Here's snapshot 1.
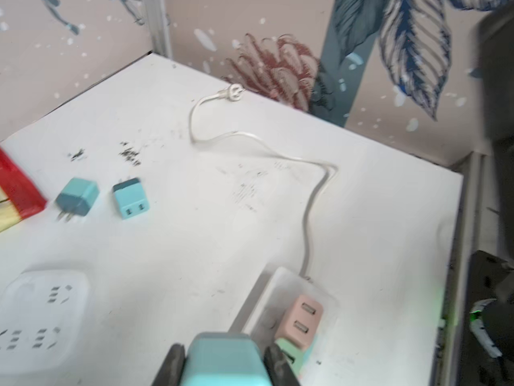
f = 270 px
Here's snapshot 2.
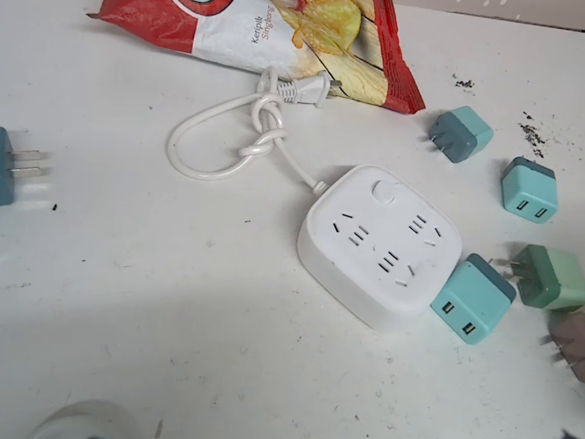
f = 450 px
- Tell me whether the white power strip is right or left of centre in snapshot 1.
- left
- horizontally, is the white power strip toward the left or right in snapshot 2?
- right
